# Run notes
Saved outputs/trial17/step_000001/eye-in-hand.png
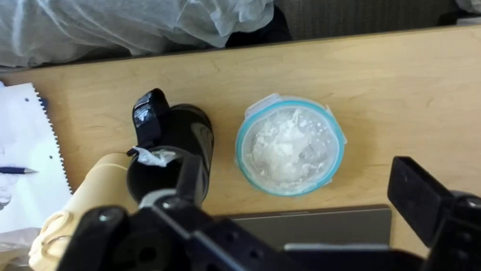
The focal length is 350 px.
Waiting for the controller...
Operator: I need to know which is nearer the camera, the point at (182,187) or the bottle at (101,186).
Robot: the point at (182,187)
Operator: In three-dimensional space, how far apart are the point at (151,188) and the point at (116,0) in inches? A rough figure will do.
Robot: approx. 9 inches
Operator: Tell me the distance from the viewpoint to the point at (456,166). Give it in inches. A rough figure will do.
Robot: approx. 25 inches
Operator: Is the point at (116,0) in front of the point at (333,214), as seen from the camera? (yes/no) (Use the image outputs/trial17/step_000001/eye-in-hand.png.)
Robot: yes
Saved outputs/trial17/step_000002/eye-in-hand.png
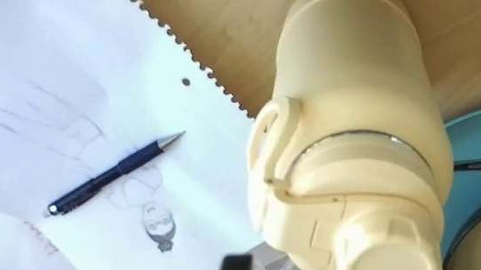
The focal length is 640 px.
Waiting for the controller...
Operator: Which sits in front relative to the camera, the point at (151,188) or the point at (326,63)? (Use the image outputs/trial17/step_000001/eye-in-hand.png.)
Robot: the point at (151,188)
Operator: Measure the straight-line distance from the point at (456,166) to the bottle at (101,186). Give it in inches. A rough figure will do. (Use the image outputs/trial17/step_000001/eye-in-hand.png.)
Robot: approx. 24 inches
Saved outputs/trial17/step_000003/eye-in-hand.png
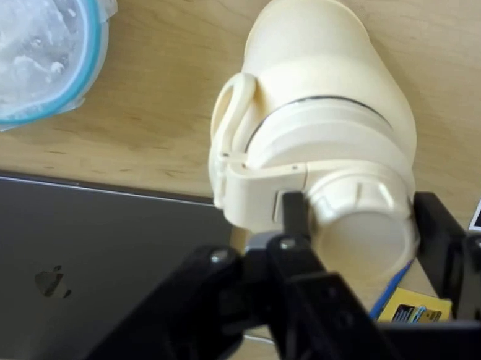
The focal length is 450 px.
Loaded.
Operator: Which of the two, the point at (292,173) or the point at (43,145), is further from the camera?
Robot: the point at (43,145)
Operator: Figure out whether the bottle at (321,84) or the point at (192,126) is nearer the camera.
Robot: the bottle at (321,84)
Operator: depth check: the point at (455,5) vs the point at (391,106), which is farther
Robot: the point at (455,5)
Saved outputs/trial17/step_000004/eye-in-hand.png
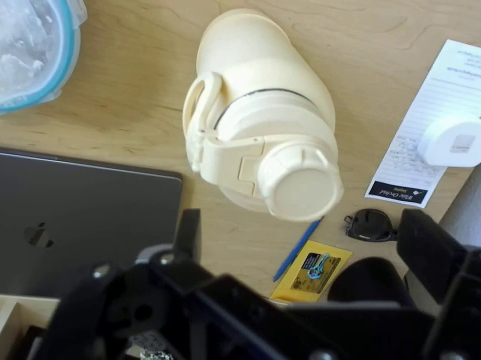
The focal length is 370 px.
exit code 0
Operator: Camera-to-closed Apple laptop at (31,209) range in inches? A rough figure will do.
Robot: approx. 18 inches
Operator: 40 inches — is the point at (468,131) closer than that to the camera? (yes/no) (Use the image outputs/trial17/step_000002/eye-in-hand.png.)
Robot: yes
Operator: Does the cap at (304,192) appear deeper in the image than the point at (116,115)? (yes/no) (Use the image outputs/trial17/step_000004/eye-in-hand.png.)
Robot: no
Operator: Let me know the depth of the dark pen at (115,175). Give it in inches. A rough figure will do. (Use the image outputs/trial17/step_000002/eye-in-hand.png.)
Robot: approx. 21 inches
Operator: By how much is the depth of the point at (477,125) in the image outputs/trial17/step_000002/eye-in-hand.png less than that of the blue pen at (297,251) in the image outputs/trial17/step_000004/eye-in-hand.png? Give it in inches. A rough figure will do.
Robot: 3 inches
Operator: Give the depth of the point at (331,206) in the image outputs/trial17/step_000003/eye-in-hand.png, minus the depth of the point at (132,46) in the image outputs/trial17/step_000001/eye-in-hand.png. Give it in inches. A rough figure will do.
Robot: -14 inches
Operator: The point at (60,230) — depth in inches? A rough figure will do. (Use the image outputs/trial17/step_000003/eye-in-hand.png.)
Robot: approx. 19 inches
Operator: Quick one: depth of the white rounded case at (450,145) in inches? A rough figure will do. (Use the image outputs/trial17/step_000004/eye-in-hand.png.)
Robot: approx. 18 inches
